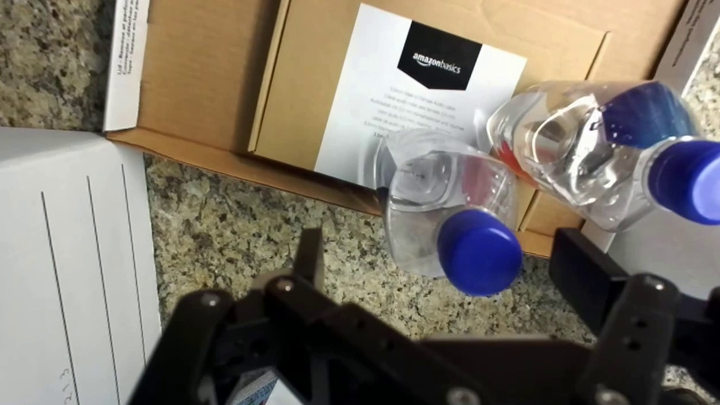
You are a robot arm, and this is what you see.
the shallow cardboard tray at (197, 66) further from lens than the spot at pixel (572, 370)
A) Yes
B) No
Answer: A
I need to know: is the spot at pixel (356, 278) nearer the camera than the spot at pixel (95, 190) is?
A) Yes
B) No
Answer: B
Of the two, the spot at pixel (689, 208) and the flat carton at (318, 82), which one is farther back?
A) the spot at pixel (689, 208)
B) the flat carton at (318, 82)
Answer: B
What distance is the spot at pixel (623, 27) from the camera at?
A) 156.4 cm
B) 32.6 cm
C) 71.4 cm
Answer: B
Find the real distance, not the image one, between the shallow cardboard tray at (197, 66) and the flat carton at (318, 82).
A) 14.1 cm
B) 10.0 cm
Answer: B
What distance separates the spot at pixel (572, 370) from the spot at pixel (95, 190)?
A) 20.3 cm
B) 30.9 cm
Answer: B
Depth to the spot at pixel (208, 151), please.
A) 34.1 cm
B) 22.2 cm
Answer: A
